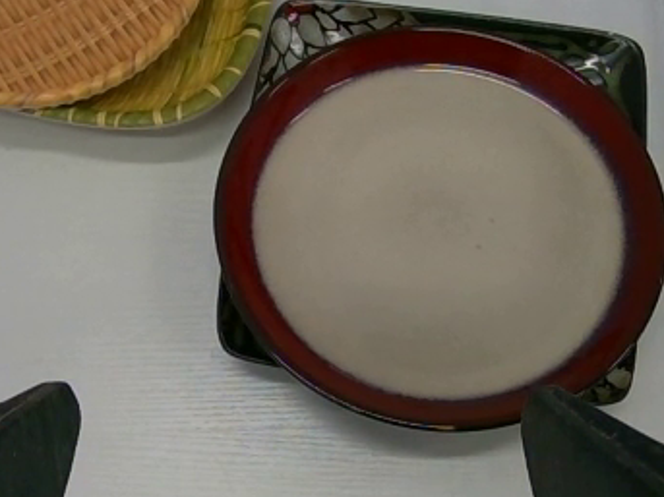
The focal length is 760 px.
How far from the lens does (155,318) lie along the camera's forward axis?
0.369 m

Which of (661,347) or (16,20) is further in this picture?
(16,20)

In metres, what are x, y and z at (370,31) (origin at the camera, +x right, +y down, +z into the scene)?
(0.019, -0.104, 0.376)

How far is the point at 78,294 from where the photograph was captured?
1.226 feet

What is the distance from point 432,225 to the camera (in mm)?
355

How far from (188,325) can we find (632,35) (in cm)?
28.0

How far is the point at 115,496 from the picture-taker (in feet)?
1.122

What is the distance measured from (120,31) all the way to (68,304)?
13.7 cm

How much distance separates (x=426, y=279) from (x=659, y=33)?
197 millimetres

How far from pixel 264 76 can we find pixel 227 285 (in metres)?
0.116

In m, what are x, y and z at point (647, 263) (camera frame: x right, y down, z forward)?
(0.139, 0.007, 0.334)

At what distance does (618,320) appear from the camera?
326mm

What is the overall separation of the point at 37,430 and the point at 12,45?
0.304 m

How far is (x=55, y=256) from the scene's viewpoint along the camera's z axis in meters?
0.380

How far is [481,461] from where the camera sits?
0.344 meters

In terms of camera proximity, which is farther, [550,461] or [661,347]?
[661,347]

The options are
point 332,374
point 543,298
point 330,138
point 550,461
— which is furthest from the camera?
point 330,138

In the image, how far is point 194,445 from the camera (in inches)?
13.73

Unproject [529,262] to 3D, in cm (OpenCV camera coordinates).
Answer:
(9.0, 0.7, 34.7)

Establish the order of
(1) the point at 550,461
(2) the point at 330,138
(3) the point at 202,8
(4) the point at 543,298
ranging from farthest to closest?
(3) the point at 202,8 → (2) the point at 330,138 → (4) the point at 543,298 → (1) the point at 550,461

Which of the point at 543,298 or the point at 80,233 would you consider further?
the point at 80,233

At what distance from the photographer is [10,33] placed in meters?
0.383

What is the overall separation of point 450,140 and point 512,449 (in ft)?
0.492
